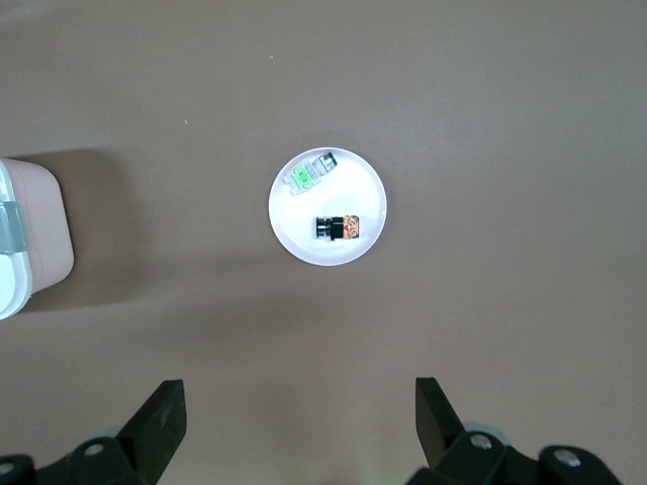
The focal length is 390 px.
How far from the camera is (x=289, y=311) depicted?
0.656 metres

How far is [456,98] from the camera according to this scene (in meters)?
0.602

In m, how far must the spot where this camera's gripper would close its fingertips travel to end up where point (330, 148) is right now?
0.485

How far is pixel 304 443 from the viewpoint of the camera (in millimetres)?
690

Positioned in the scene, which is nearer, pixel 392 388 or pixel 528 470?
pixel 528 470

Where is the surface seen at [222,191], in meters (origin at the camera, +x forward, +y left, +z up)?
(0.630, 0.166, 0.085)

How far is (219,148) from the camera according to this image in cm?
62.1

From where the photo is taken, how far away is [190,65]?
1.980ft

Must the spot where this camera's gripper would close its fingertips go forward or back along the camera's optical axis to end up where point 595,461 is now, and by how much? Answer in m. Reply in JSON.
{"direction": "back", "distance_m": 0.070}

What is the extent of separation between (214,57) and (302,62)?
136mm

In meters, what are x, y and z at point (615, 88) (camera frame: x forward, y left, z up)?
(0.595, -0.444, 0.239)

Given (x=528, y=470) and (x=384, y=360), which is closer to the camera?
(x=528, y=470)

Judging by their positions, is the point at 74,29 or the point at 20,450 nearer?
the point at 74,29

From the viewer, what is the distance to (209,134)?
2.027ft

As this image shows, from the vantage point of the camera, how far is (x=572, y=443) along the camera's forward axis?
0.679 meters

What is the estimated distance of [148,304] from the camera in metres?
0.659

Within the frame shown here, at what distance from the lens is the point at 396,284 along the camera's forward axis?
64.6 centimetres

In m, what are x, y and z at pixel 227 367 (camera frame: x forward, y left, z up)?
(0.672, 0.168, -0.212)

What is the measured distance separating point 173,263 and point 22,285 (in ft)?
0.668

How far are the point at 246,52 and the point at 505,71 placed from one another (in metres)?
0.400

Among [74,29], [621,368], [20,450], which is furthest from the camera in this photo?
[20,450]

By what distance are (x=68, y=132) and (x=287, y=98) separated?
1.173ft

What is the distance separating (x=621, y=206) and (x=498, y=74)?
0.289 m

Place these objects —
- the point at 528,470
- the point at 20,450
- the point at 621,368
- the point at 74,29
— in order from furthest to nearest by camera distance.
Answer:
the point at 20,450, the point at 621,368, the point at 74,29, the point at 528,470

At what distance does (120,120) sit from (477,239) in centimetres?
60.3

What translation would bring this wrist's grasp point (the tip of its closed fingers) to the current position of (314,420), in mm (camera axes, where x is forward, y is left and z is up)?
(520, 8, -251)

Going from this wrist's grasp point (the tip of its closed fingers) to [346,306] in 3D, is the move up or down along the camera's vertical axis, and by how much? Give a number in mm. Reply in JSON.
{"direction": "down", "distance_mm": 45}
